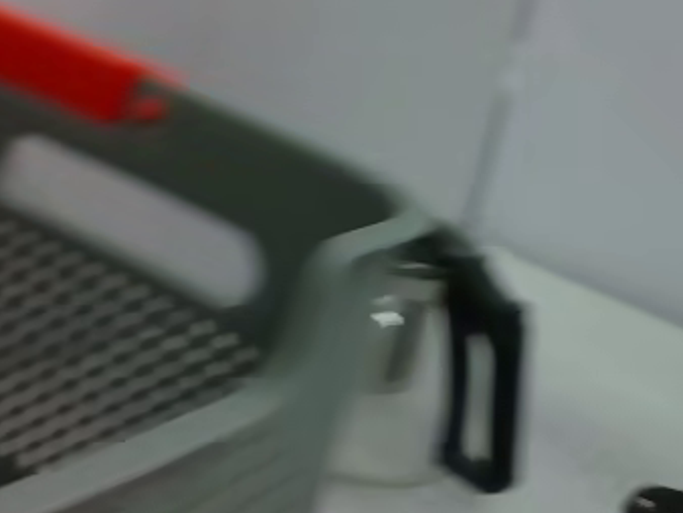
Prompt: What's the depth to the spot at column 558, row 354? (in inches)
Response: Estimated at 31.8 inches.

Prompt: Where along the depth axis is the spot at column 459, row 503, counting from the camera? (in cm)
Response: The depth is 58.9 centimetres.

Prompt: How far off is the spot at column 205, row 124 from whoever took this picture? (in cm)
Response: Estimated at 40.1 centimetres.

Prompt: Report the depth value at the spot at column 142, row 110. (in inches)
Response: It's about 16.3 inches away.

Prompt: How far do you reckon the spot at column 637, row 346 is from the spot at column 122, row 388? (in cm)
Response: My estimate is 51.4 centimetres.

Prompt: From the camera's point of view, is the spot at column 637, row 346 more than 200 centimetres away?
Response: no

